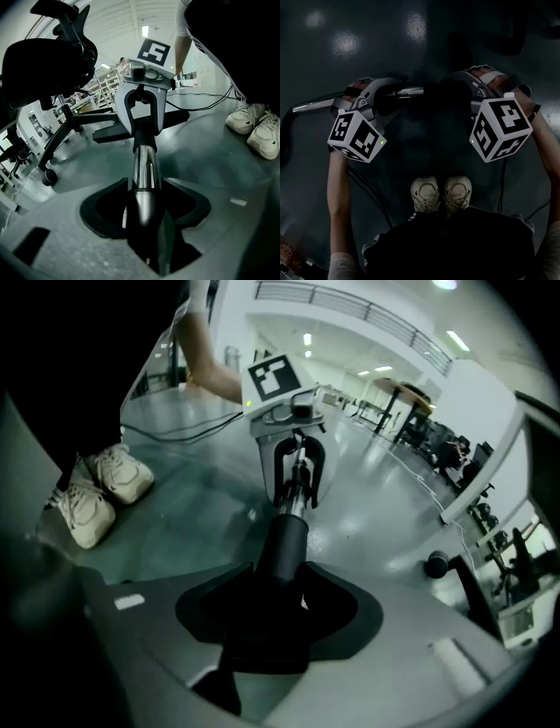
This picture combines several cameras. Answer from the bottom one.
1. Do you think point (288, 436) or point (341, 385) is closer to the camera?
point (288, 436)
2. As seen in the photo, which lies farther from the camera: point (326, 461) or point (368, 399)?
point (368, 399)
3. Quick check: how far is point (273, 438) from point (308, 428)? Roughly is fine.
53 mm
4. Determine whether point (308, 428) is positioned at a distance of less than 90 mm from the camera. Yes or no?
no
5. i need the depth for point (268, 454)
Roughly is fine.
191 mm
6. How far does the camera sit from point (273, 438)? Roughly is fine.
184 mm
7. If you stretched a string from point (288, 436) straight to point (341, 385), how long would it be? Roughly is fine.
9856 mm
